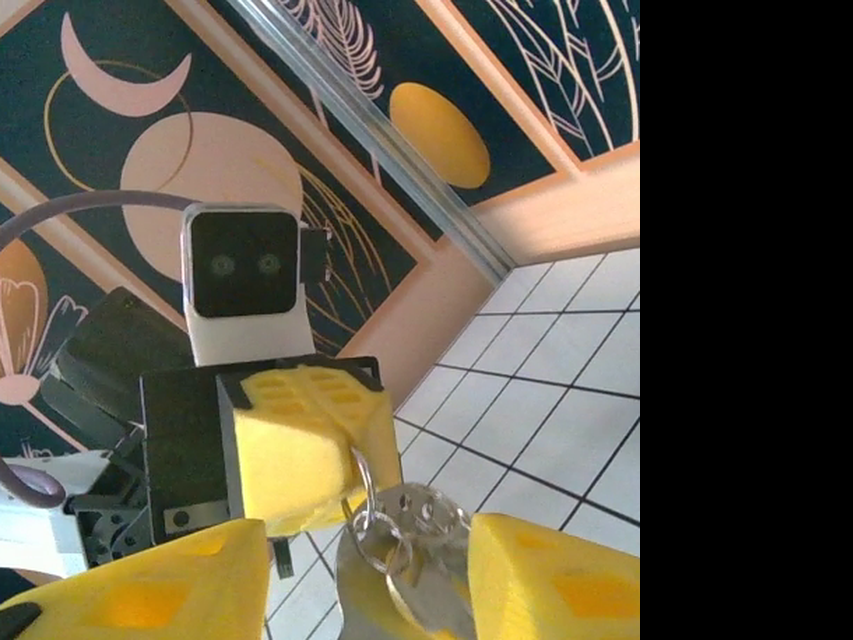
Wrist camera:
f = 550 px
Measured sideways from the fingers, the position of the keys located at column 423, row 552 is 0.5 in right.
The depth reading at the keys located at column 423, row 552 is 4.9 in.
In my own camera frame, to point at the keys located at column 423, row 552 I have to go down.
